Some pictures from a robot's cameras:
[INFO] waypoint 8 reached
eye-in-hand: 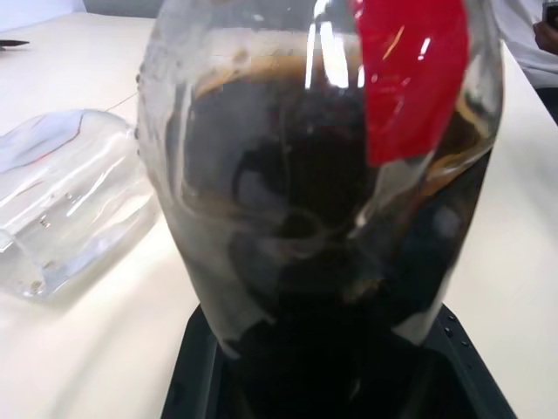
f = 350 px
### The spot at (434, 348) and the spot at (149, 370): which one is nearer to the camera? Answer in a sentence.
The closer one is the spot at (434, 348).

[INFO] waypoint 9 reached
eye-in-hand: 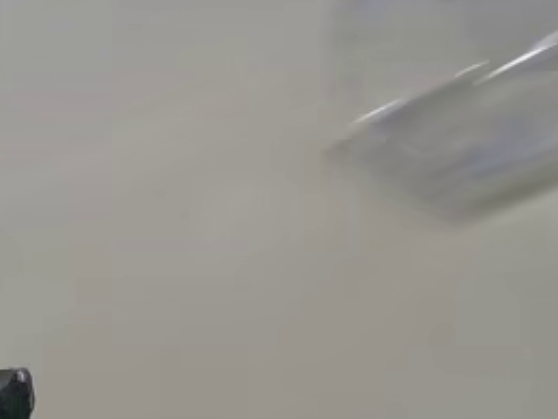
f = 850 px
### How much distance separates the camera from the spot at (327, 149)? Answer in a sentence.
I'd say 24.6 cm.

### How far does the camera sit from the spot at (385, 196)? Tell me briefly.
22.5 cm from the camera.

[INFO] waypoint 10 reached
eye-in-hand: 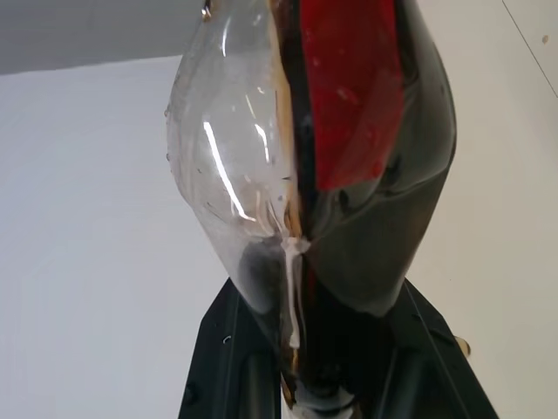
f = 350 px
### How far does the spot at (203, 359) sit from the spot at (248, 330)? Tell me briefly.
approx 1.0 cm

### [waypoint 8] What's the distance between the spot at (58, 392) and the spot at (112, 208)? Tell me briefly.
Straight line: 8.3 cm.

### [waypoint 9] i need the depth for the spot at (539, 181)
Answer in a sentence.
That's 22.6 cm.

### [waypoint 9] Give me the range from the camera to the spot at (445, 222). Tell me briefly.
21.4 cm or so.

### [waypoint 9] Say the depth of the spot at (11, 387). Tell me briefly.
9.3 cm, roughly.

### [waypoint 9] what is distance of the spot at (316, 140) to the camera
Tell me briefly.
Roughly 25.0 cm from the viewpoint.

